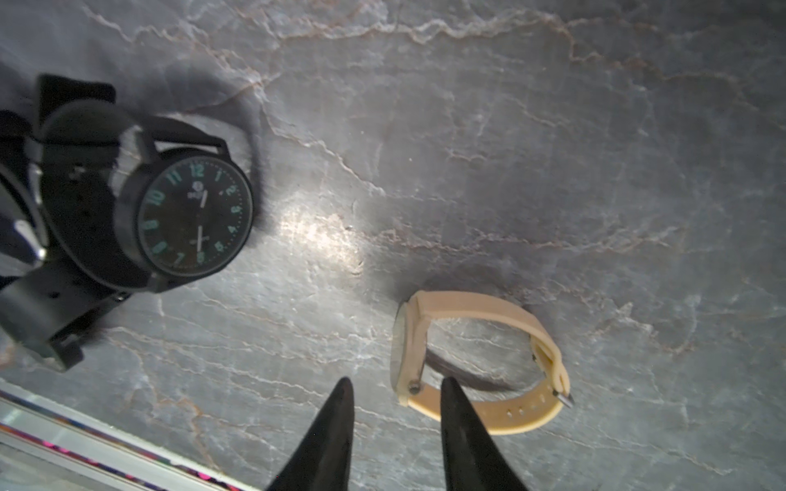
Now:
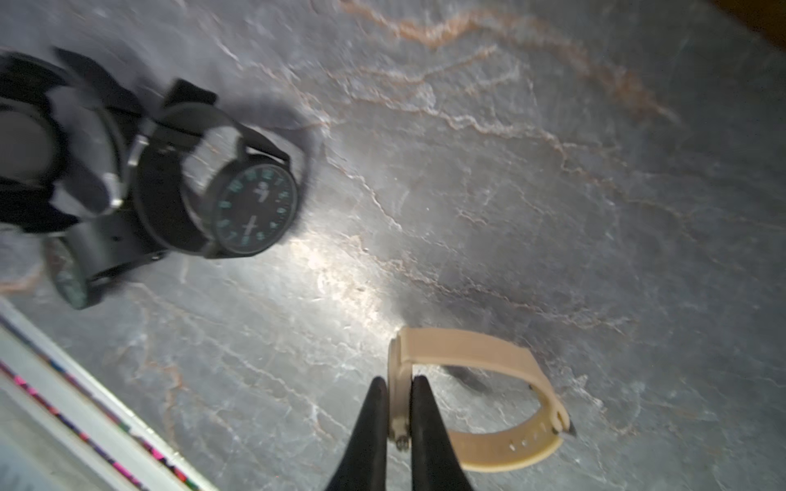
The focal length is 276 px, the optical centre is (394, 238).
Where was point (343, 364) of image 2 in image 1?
[359, 355]
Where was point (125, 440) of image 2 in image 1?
[169, 471]
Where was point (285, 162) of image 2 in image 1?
[219, 149]
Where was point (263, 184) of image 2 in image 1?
[197, 185]
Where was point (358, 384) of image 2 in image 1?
[379, 370]
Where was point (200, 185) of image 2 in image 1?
hidden
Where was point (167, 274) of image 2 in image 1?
[143, 311]
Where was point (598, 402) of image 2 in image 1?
[648, 326]
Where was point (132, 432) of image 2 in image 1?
[173, 463]
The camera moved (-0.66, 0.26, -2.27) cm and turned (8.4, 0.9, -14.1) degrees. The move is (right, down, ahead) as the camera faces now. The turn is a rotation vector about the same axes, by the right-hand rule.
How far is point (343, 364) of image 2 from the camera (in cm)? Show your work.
In image 1: (359, 355)
Lens distortion: small, but non-square pixels can throw off triangulation
Depth ~ 14.5 cm
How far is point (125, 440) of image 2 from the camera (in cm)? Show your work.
In image 1: (169, 471)
Lens distortion: small, but non-square pixels can throw off triangulation
Depth ~ 17.8 cm
